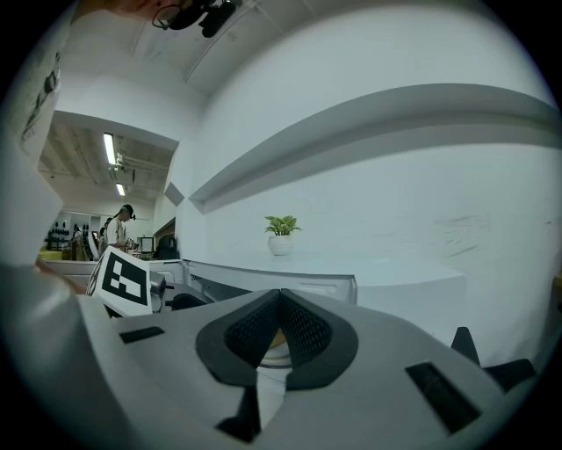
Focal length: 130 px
the surface at (299,299) further from lens than the surface at (170,256) no
Please report the distance between the lens and the surface at (326,174). [cm] 52.4 cm
Work out how far the surface at (222,201) is from the camera's viewpoint. [cm] 99.5 cm
What's the depth to the surface at (165,187), in cm? 119.9 cm
In this photo, does the surface at (262,213) lie less than 100 cm from the point the shot was taken from? yes
Work out how far the surface at (170,256) is from the surface at (299,299). [cm] 143.3 cm
How far back from the lens is the surface at (305,243), in cm? 56.3 cm
From the surface at (165,187), how far is the surface at (305,243), in cm? 162.3 cm
